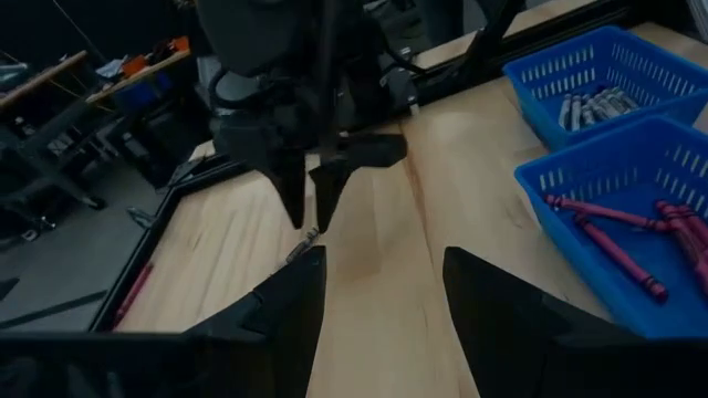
Q1. Looking at the image, how far left or right of the fingertips is the blue tray @ (639, 165) in m? Answer in JSON. Count right as positive.
A1. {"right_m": 0.212}

Q2. Forward gap along the tool axis between gripper tips and the blue tray @ (639, 165) in m? Answer in JSON.
A2. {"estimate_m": 0.176}

